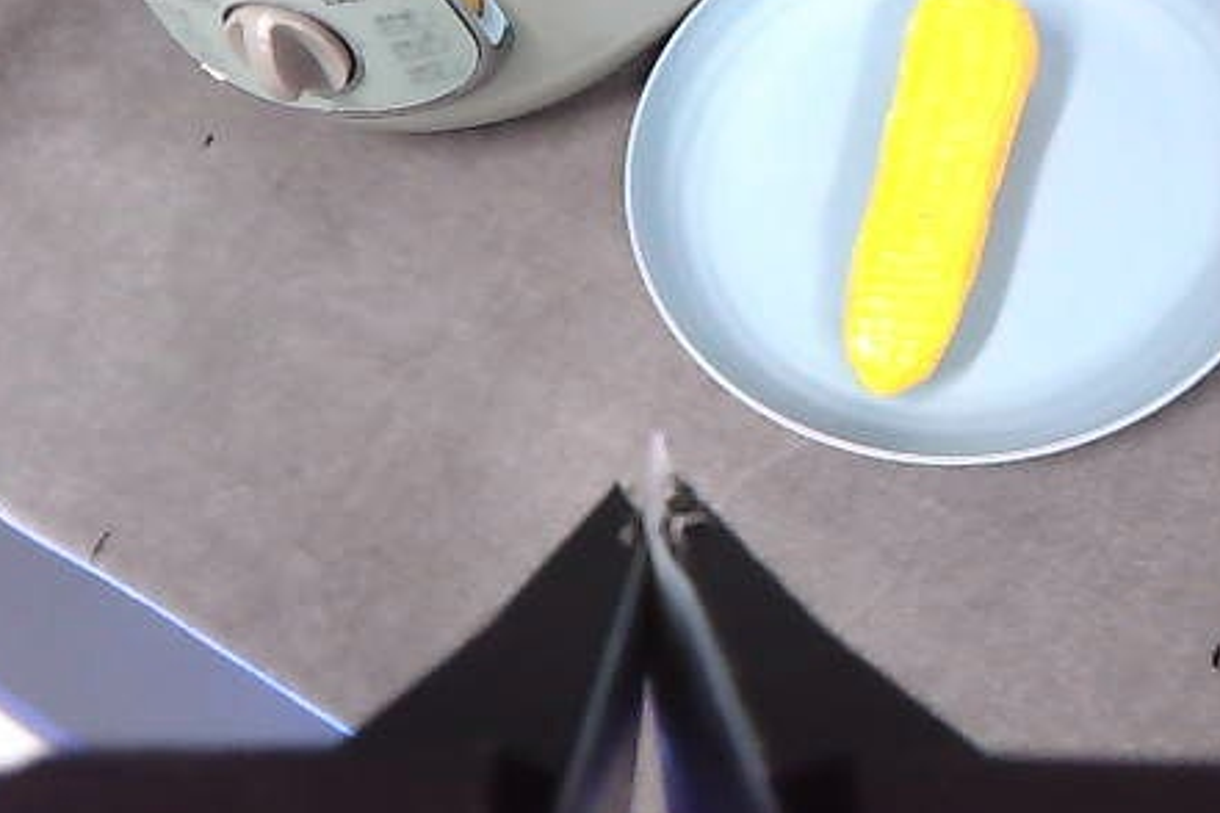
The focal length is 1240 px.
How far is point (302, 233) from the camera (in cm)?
45.7
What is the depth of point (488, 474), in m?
0.40
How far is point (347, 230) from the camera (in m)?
0.45
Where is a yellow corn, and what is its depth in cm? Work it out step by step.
Location: (966, 73)
Opposite edges: (875, 174), (990, 202)
Size in pixels = sqrt((990 - 875)**2 + (202 - 174)**2) = 118 px
Actual size ~ 3.4 cm
Depth = focal length * actual size / size in pixels = 1240 * 3.4 / 118 = 35.7 cm
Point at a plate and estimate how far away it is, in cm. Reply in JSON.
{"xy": [1149, 211], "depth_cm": 37.3}
